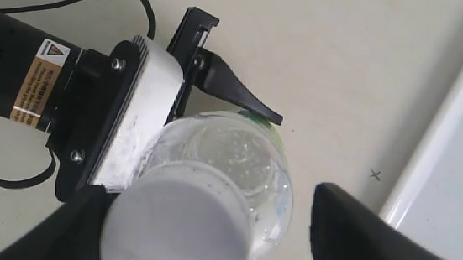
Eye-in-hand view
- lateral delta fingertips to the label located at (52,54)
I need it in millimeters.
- To be in line with the label located at (52,54), the fingertips should slide 90mm left.
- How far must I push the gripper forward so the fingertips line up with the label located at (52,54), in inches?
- Moving straight along its axis, the tool tip reaches the level of the label located at (52,54) after 5.3in.
